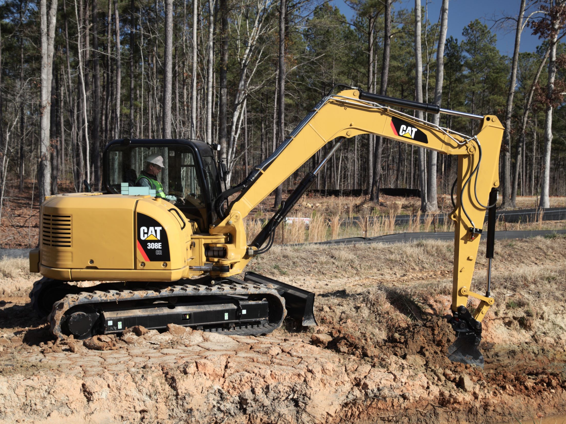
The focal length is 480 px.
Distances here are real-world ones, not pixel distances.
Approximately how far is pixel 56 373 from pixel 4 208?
19154 millimetres

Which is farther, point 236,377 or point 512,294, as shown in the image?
point 512,294

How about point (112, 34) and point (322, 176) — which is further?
point (322, 176)

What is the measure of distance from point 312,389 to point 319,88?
2918 centimetres

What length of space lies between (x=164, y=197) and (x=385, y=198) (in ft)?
67.0

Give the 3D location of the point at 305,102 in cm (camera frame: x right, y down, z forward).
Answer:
(156, -763, 3313)

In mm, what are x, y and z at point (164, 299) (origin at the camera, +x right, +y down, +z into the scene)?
(-1495, 1101, 5975)

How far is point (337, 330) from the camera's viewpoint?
6.24 meters

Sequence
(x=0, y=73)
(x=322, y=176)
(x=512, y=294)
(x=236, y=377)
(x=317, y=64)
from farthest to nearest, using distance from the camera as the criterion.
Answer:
(x=322, y=176)
(x=317, y=64)
(x=0, y=73)
(x=512, y=294)
(x=236, y=377)

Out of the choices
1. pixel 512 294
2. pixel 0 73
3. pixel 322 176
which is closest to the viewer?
pixel 512 294

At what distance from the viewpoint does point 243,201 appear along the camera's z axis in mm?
5906

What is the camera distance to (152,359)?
493 cm

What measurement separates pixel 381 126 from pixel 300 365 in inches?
118

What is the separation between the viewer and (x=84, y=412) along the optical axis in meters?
4.23

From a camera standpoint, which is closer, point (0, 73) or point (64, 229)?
point (64, 229)

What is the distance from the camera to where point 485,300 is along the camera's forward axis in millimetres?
5666

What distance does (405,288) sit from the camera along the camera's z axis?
758 cm

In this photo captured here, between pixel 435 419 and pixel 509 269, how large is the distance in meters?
6.71

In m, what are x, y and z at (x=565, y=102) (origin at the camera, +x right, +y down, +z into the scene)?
(25.75, -10.03, 43.36)

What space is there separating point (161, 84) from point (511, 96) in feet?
69.8

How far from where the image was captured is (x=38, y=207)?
2541 centimetres

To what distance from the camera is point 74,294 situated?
18.0 ft

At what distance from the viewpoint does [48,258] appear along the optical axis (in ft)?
17.9
